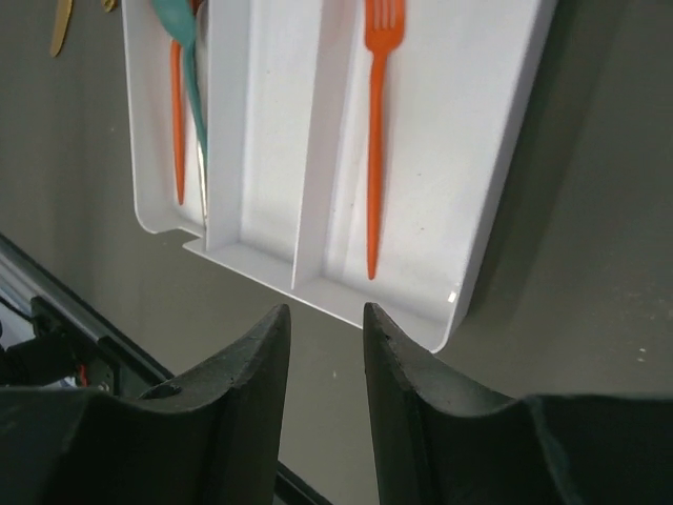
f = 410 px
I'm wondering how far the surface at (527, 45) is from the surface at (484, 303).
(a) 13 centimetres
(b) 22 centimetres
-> (a)
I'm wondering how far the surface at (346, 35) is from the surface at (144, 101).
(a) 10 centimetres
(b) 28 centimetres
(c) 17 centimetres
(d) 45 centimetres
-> (c)
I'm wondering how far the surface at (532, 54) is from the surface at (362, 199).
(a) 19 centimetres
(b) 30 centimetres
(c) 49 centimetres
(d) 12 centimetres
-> (d)
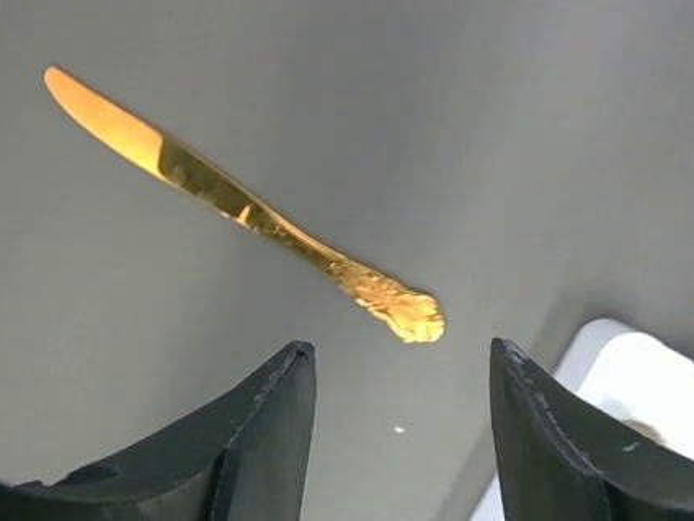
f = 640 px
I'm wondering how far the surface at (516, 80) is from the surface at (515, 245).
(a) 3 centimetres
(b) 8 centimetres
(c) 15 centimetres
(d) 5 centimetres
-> (b)
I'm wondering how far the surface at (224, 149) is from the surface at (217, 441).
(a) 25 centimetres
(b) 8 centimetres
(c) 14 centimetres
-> (a)
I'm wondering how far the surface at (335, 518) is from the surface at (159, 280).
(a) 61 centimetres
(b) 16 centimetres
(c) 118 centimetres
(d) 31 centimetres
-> (b)
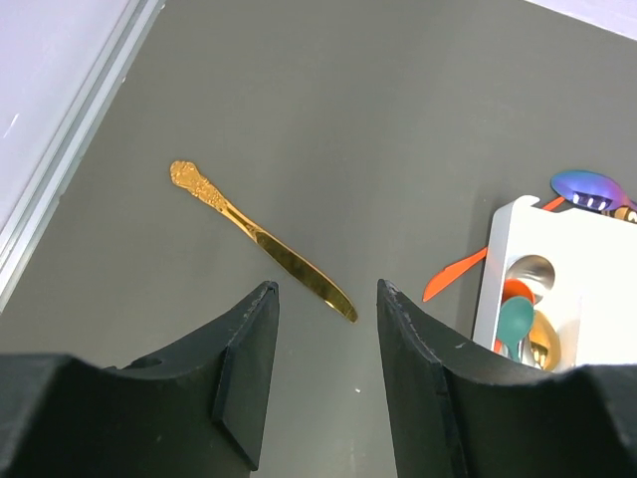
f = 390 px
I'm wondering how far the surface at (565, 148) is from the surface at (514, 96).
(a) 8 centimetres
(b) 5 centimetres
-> (a)
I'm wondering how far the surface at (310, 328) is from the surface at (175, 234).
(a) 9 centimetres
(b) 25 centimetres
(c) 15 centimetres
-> (c)
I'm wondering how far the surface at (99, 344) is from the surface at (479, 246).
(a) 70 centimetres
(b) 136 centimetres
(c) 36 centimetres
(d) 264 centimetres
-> (c)
